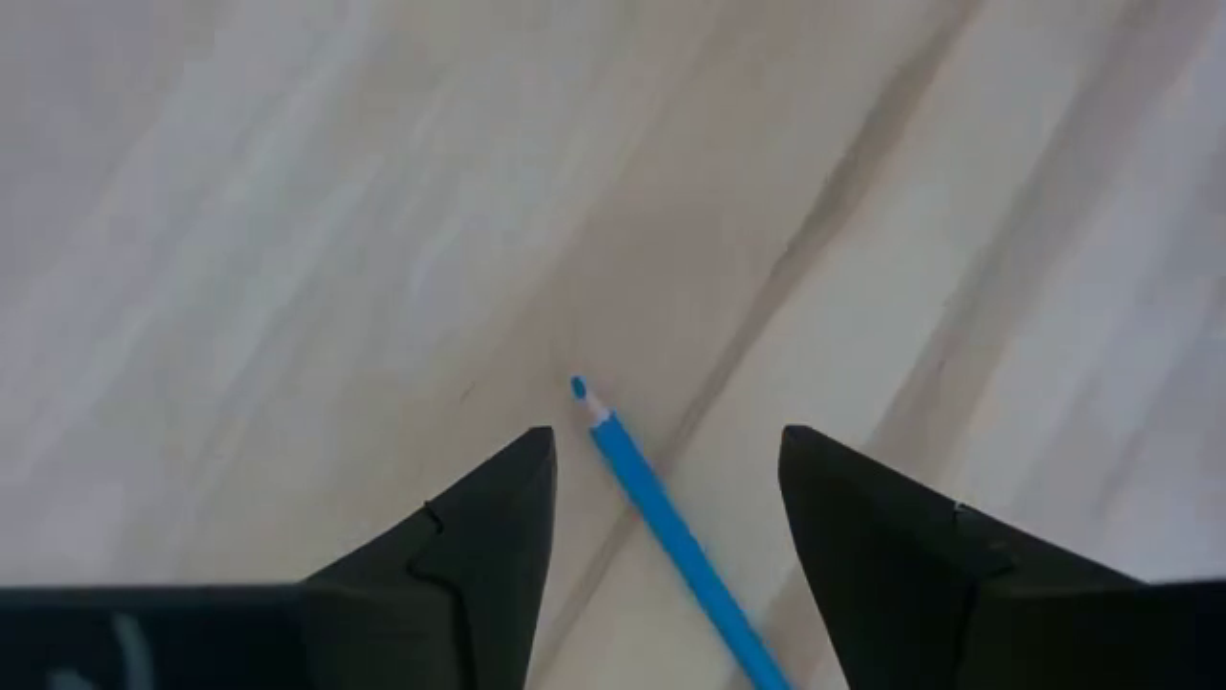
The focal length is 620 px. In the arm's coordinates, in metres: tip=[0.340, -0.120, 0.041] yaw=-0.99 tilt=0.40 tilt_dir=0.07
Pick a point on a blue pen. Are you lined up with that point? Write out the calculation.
Blue pen: at (627, 462)
Where the gripper would land: (622, 428)
Gap right in the picture ≈ 0.002 m
Gap up in the picture ≈ -0.008 m
Picture right, in the arm's axes = (cos(yaw), sin(yaw)) = (cos(-0.99), sin(-0.99)) = (0.549, -0.836)
Picture up, in the arm's axes = (-sin(yaw), cos(yaw)) = (0.836, 0.549)
Move = gap right * picture right + gap up * picture up = 0.002 * (0.549, -0.836) + (-0.008) * (0.836, 0.549) = (-0.006, -0.006) m
Target = tip + move = (0.340, -0.120) + (-0.006, -0.006) = (0.334, -0.126) m
Distance to move = sqrt((-0.006)^2 + (-0.006)^2) = 0.008 m
Lined up (within 0.02 m)? 0.008 < 0.02, so yes
